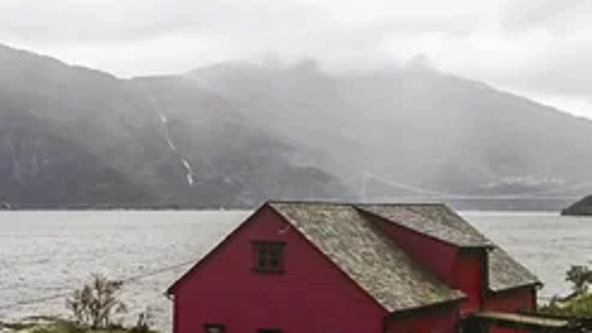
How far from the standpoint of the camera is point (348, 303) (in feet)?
128

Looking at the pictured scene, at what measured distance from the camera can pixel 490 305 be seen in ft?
157

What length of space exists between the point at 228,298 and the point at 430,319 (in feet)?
30.8

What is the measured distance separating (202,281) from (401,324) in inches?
396

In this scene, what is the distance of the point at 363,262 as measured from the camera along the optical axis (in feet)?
136

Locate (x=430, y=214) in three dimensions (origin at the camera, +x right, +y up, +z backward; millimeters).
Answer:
(7416, -2694, -50600)

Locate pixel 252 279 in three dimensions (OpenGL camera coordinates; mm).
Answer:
(-2009, -5246, -42099)

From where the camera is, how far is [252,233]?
42.1 meters

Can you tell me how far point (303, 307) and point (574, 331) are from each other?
1236 centimetres

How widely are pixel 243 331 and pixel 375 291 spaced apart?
6997mm

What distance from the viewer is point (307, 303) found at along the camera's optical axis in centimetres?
4030

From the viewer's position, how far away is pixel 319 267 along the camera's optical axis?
3998 cm

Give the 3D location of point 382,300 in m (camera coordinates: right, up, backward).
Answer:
(3.63, -5.70, -38.52)

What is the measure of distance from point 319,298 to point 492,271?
14292 millimetres

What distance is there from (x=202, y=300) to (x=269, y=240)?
493 cm

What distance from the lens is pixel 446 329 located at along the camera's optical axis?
142 feet

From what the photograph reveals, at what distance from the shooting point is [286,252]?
41.1m

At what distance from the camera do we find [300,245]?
40600mm
